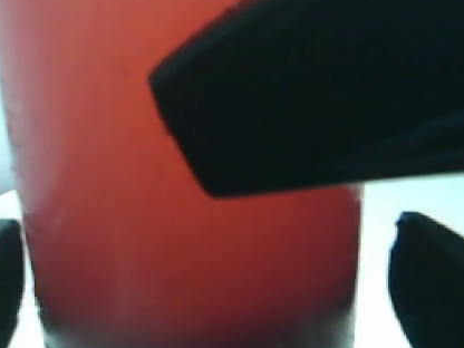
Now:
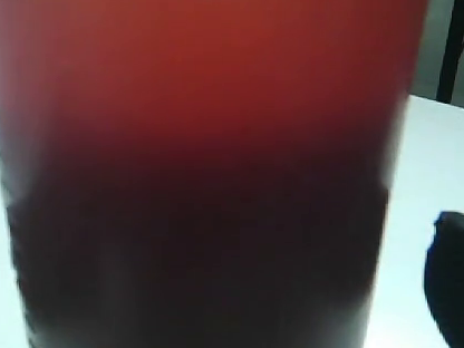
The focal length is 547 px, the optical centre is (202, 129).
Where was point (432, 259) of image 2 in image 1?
on the gripper
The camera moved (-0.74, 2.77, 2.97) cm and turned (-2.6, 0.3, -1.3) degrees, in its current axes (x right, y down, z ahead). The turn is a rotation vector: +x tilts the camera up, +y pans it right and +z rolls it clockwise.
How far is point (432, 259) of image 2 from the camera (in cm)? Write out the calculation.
In image 1: it moves with the camera, so can't triangulate
Depth by eye ≈ 12.1 cm
